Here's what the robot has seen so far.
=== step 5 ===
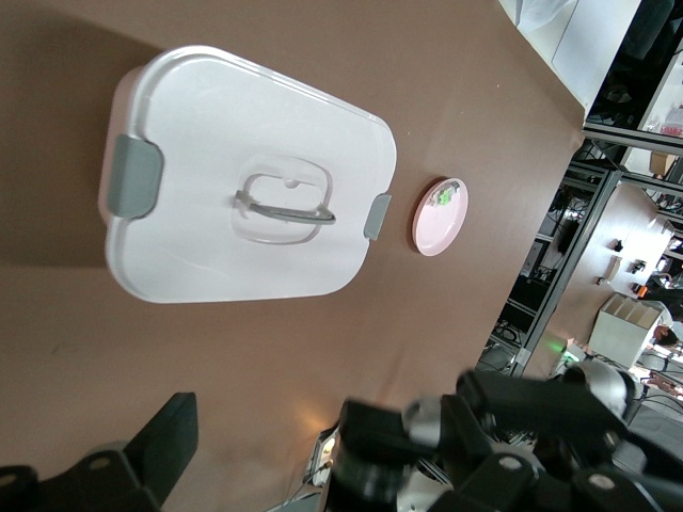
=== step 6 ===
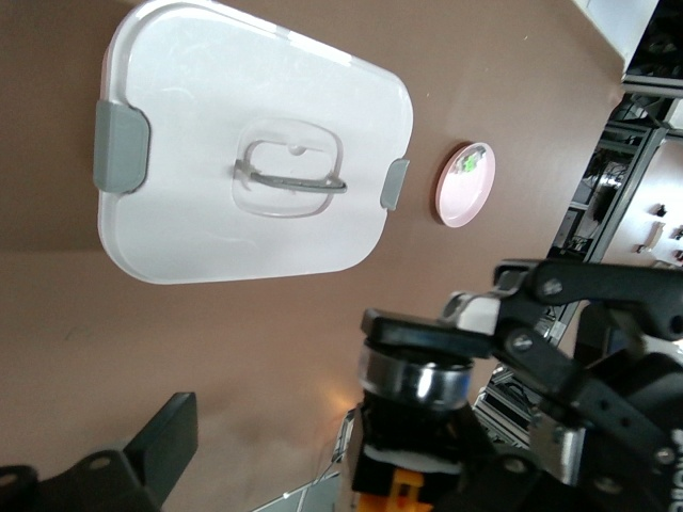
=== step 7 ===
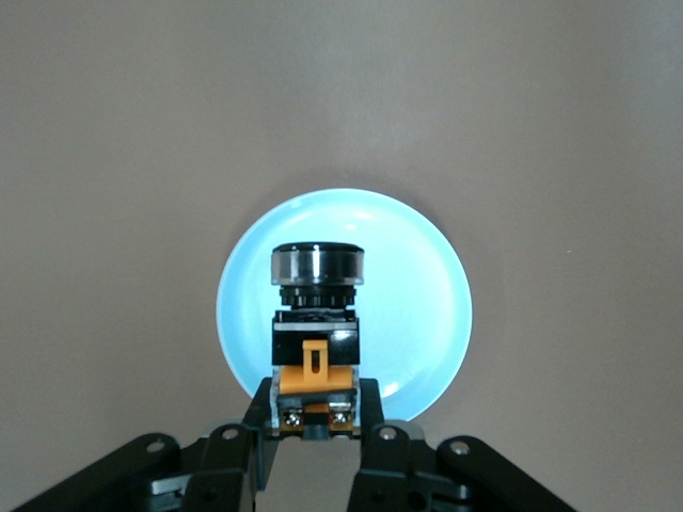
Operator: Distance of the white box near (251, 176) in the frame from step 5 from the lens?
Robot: About 410 millimetres.
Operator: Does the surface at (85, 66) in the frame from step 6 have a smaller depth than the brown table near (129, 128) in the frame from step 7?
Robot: No.
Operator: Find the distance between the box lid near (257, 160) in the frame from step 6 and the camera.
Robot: About 384 millimetres.
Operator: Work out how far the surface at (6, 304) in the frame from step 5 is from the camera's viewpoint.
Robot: About 444 millimetres.
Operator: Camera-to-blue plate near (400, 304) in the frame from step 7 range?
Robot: About 316 millimetres.
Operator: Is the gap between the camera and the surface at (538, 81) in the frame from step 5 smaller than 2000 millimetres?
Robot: Yes.
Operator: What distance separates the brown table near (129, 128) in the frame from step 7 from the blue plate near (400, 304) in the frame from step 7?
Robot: About 244 millimetres.
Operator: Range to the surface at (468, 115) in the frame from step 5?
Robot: About 883 millimetres.
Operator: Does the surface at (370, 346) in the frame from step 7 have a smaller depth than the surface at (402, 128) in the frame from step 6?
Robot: Yes.
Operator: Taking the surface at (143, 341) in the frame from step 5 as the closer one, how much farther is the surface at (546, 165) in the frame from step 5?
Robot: About 680 millimetres.
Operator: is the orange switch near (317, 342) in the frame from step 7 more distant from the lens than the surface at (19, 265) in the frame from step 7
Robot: No.
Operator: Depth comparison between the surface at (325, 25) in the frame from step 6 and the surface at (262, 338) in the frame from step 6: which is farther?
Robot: The surface at (262, 338) in the frame from step 6.
